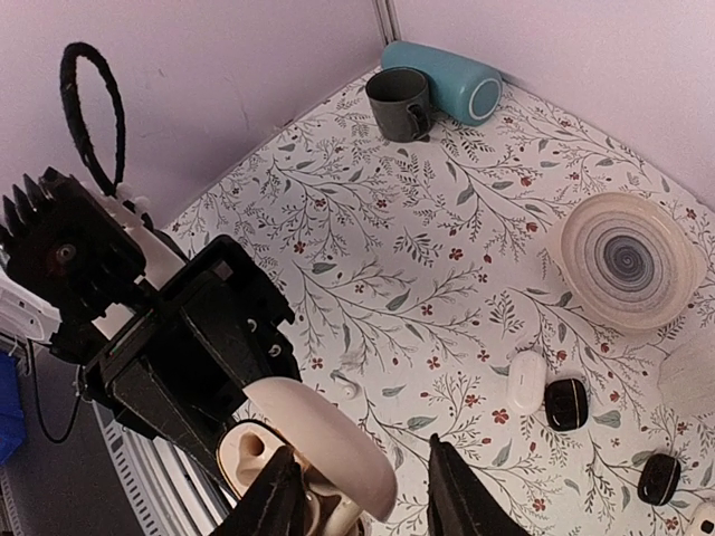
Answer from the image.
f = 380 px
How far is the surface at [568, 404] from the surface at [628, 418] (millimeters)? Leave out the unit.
82
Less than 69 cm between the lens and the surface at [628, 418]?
Yes.
